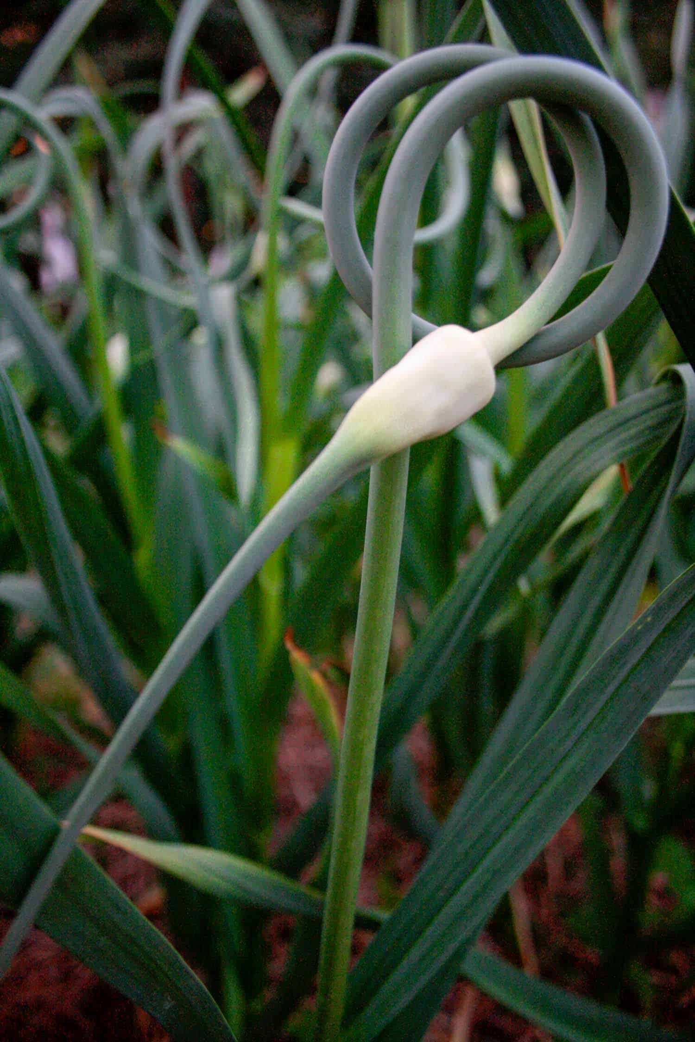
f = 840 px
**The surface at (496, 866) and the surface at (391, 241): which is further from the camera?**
The surface at (496, 866) is further.

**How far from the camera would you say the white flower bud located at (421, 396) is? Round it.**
Roughly 0.19 m.

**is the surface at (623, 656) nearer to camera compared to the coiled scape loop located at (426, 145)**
no

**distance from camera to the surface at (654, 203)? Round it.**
About 0.20 m from the camera.

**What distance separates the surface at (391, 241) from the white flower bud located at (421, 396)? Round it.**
Approximately 0.04 m.

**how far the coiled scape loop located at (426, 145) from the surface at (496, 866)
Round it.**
approx 0.22 m

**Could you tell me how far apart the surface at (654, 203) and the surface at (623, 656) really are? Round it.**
Approximately 0.14 m.

